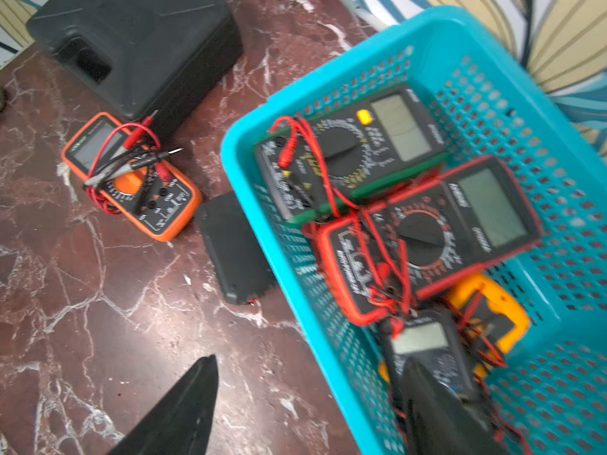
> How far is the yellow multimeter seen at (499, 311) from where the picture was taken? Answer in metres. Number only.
0.24
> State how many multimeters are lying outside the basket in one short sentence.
There is one multimeter outside the basket.
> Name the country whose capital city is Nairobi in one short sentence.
Nairobi is the capital of Kenya.
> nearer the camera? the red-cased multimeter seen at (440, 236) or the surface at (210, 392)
surface at (210, 392)
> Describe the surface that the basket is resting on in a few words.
Dark reddish-brown marbled surface
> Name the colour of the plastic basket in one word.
Turquoise
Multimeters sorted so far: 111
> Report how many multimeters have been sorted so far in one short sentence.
So far, 111 multimeters have been sorted.
